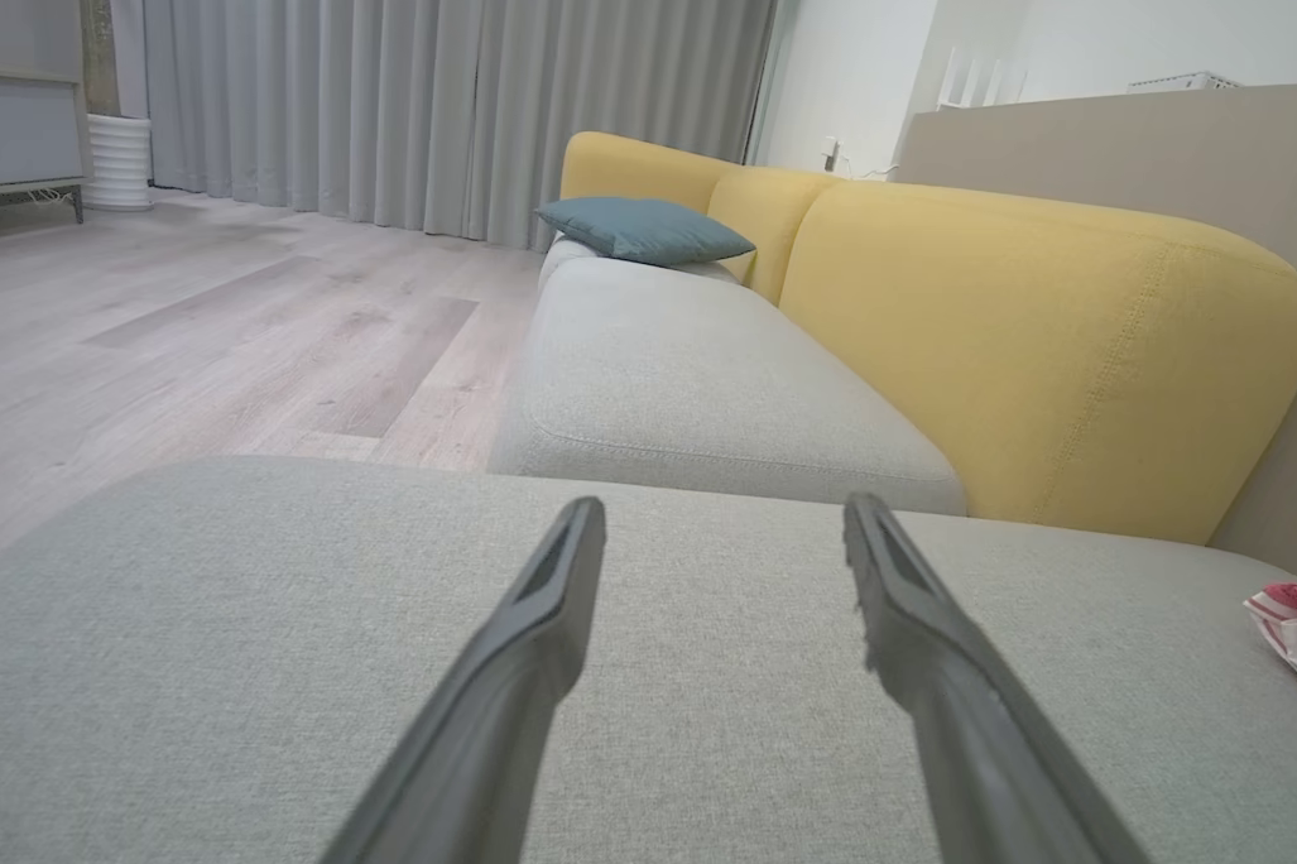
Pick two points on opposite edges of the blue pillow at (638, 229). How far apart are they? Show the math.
Physical span ≈ 64.6 cm
Edge pixels: (538, 213), (755, 248)
Apparent span = sqrt((755 - 538)^2 + (248 - 213)^2) = 220 px
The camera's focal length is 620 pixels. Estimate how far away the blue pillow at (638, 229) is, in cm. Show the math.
Depth = focal length * physical span / apparent span = 620 * 64.6 / 220 = 182.1 cm
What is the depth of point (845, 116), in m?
2.177
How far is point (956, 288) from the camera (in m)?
0.906
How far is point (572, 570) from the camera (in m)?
0.087
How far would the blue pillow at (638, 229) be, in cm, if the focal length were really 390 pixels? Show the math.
Depth = focal length * physical span / apparent span = 390 * 64.6 / 220 = 114.5 cm
